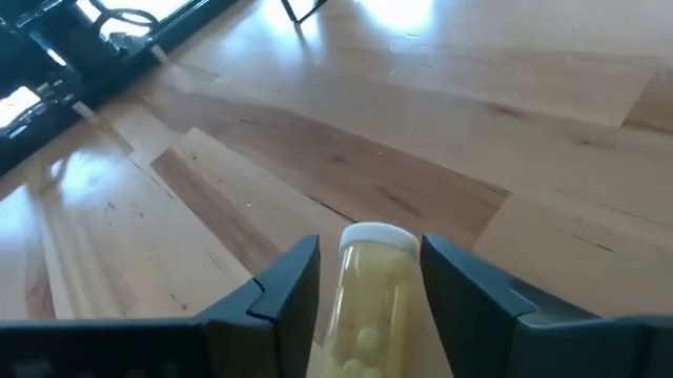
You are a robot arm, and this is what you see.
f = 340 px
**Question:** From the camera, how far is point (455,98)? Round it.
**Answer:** about 7 in

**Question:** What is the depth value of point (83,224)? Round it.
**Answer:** about 9 in

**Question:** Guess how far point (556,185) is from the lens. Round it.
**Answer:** about 5 in

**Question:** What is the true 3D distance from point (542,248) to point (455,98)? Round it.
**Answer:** about 4 in

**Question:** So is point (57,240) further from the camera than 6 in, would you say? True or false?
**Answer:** true

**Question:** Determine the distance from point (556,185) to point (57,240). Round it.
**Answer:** about 12 in

